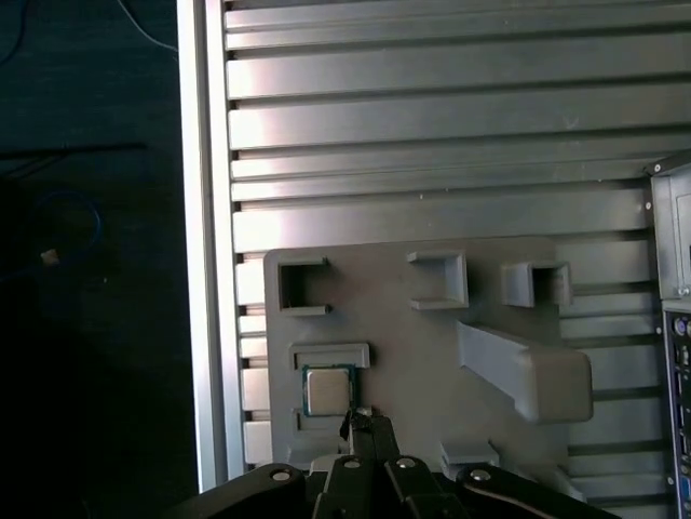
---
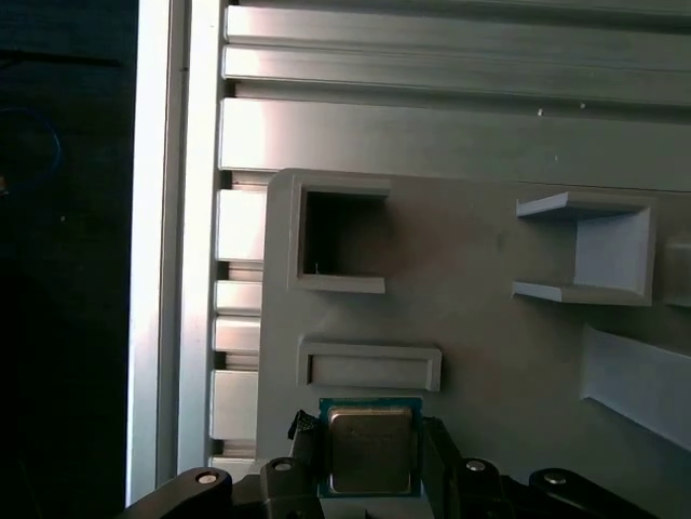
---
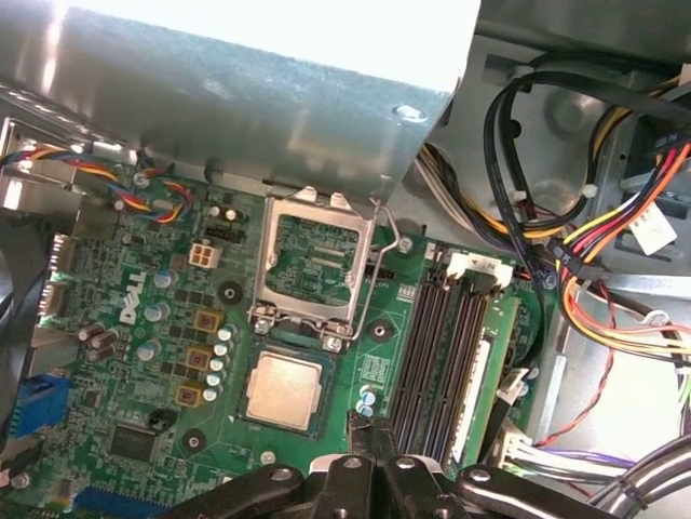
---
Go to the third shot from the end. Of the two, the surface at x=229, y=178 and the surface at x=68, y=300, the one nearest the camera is the surface at x=229, y=178.
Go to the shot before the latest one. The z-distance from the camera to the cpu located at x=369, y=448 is 14.4 centimeters.
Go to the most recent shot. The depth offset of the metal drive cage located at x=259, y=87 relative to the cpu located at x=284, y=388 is -11.5 centimeters.
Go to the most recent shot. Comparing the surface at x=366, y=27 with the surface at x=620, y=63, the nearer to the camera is the surface at x=366, y=27.
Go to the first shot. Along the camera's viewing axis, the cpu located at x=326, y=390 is 30.1 centimeters out.
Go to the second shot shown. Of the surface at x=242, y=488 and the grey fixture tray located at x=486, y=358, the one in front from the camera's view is the surface at x=242, y=488.
